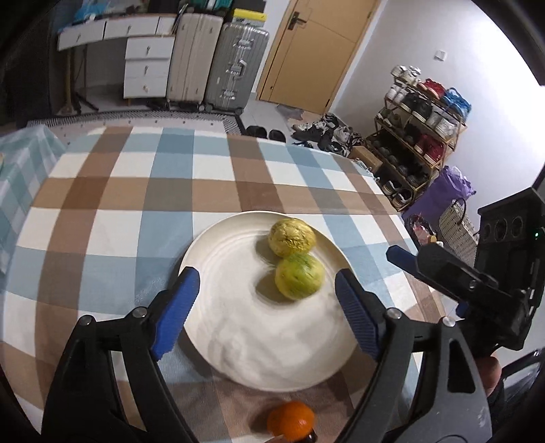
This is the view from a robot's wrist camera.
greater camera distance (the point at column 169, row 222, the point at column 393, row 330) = point at column 169, row 222
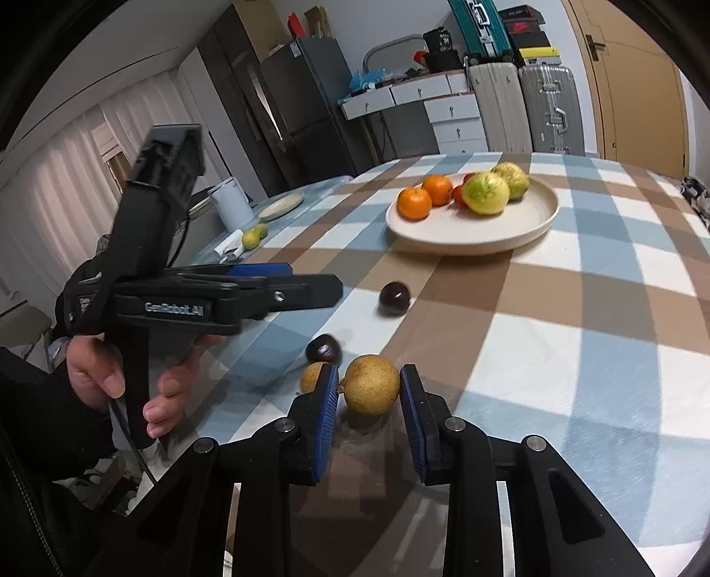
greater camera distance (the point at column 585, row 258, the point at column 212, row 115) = point at column 212, row 115
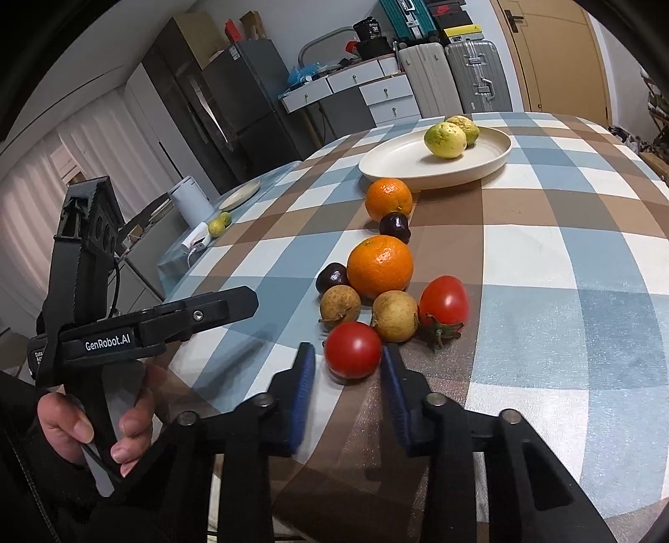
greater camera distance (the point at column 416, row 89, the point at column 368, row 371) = point at column 416, row 89
